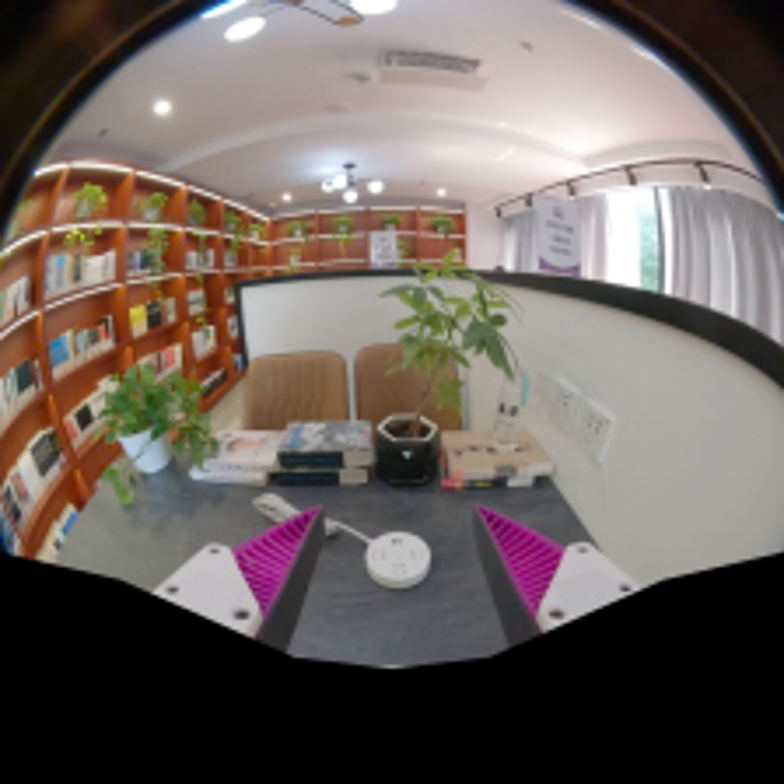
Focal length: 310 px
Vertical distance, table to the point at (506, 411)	5.8 inches.
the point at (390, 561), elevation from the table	1.2 inches.
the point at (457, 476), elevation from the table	1.5 inches.
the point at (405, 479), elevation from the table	0.9 inches.
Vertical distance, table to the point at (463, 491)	0.0 inches.
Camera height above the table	17.1 inches.
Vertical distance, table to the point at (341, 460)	2.4 inches.
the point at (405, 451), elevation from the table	3.7 inches.
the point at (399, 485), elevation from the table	0.0 inches.
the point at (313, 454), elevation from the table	3.0 inches.
